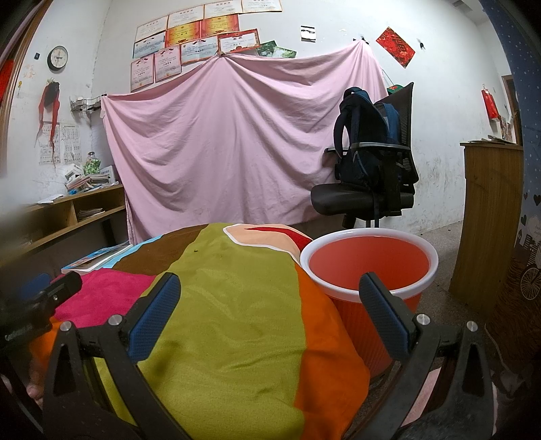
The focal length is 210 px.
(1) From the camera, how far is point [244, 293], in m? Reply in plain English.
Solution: It's roughly 0.235 m from the lens.
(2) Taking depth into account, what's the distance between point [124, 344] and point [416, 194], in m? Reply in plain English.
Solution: It comes to 1.743 m.
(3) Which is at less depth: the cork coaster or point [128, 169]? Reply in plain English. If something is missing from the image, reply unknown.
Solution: unknown
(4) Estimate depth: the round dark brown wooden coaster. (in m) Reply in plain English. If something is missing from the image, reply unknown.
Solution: unknown
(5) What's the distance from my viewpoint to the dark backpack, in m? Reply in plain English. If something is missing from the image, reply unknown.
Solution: 0.695 m.
